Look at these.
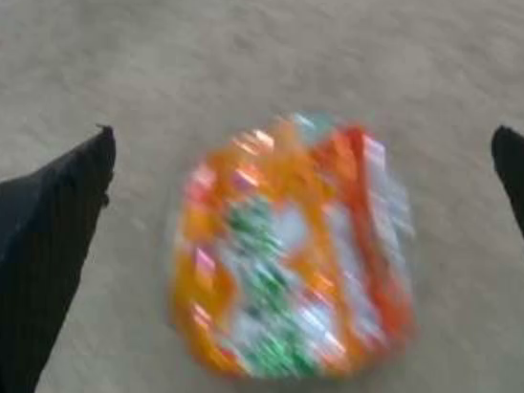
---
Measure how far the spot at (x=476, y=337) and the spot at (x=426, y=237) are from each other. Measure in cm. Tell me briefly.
About 3.6 centimetres apart.

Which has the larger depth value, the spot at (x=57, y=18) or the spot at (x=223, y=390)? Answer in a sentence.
The spot at (x=57, y=18) is further.

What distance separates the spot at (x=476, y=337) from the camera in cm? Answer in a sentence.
That's 18.8 centimetres.

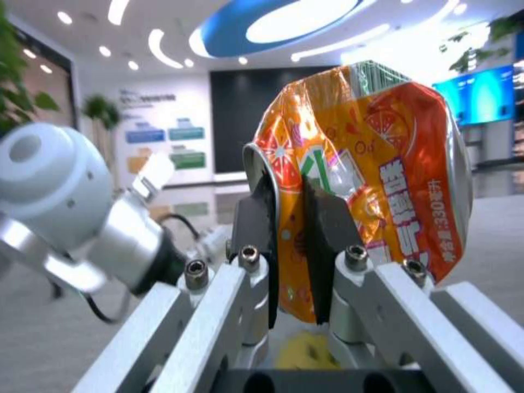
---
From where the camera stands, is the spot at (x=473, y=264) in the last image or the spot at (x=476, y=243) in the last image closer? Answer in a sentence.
Pretty sure it's the spot at (x=473, y=264) in the last image.

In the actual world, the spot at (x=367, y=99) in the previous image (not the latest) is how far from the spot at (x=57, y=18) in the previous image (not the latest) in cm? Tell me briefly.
Somewhere around 18.6 centimetres.

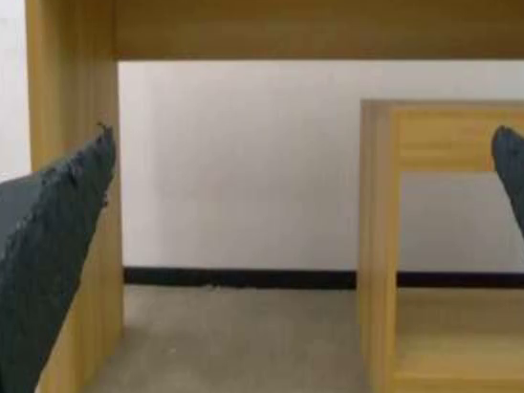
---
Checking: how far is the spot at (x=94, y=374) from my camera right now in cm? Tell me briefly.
107.8 centimetres, roughly.

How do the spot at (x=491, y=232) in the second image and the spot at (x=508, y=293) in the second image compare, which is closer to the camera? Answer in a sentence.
I'd say the spot at (x=508, y=293) in the second image.

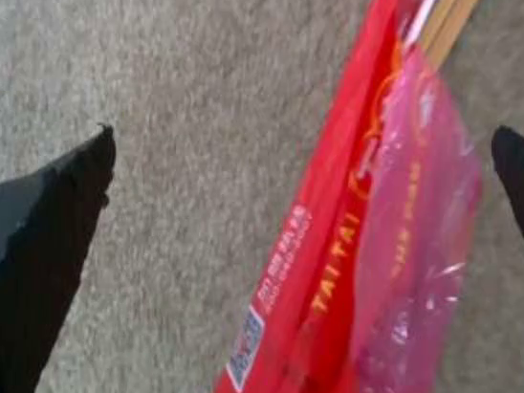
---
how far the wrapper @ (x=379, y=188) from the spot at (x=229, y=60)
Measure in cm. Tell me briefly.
~8.5 centimetres

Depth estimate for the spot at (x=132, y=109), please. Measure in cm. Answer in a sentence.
The depth is 20.4 centimetres.

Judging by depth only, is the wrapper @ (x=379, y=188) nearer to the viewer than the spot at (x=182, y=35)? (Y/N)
Y.

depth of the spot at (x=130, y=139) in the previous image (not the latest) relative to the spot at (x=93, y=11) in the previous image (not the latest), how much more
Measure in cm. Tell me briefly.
42.2 centimetres, approximately.

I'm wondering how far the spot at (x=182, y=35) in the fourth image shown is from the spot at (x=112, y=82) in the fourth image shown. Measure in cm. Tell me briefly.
Close to 3.8 centimetres.

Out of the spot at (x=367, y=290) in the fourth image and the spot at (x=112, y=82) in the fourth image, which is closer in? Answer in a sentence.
The spot at (x=367, y=290) in the fourth image is the nearer one.

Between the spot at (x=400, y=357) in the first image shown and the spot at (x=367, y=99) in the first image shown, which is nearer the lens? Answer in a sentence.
It's the spot at (x=400, y=357) in the first image shown.

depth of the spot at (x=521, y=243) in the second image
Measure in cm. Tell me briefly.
164.0 centimetres.

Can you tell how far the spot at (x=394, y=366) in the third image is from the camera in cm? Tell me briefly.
88.3 centimetres, roughly.

